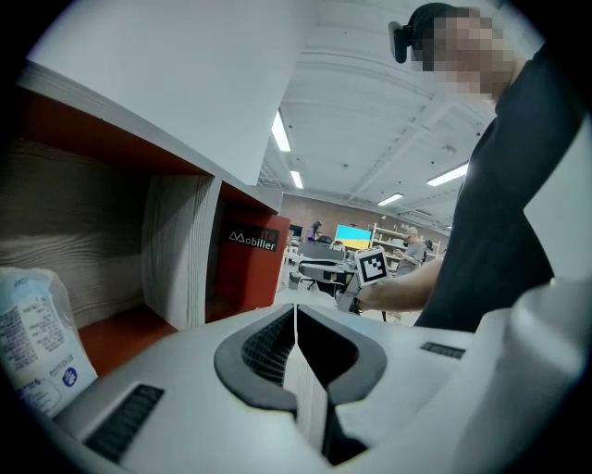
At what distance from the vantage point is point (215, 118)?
20.8cm

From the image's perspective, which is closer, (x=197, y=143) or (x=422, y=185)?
(x=197, y=143)

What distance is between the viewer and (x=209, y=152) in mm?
229

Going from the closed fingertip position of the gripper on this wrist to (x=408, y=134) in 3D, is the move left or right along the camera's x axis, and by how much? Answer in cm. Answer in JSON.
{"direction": "right", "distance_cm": 148.1}

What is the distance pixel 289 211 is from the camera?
4555 mm

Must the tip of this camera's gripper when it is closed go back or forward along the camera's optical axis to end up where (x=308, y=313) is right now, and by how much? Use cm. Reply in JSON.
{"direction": "back", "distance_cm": 1.9}

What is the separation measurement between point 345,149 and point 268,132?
8.038ft

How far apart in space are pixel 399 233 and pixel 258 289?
4.87m

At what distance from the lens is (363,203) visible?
428.0 cm

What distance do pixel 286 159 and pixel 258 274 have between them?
10.799 feet

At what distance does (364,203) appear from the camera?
168.22 inches

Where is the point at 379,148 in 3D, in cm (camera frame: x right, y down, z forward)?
(142.1, -152.6, 196.9)

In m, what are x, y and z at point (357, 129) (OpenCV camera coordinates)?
(0.904, -1.619, 1.694)

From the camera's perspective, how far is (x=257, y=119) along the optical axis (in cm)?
35.6

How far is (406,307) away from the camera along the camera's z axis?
27.3cm

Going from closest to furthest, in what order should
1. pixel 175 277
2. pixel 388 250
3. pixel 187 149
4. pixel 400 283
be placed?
pixel 187 149 → pixel 175 277 → pixel 400 283 → pixel 388 250

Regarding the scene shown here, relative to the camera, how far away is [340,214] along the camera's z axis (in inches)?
172.93

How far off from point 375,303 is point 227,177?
0.36 m

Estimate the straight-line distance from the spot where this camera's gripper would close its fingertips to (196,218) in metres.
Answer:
0.13

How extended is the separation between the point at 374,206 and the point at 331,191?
4.983ft

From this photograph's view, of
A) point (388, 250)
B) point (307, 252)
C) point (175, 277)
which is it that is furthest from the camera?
point (388, 250)

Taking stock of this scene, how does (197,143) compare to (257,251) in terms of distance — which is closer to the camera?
(197,143)

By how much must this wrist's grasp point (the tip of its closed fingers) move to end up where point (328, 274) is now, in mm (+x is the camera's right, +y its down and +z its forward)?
(59, 25, 176)

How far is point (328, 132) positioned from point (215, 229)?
2463 millimetres

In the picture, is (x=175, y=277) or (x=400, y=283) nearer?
(x=175, y=277)

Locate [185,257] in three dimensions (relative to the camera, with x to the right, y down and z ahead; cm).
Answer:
(-12.2, 2.3, 12.8)

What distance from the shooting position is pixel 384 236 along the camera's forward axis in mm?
4032
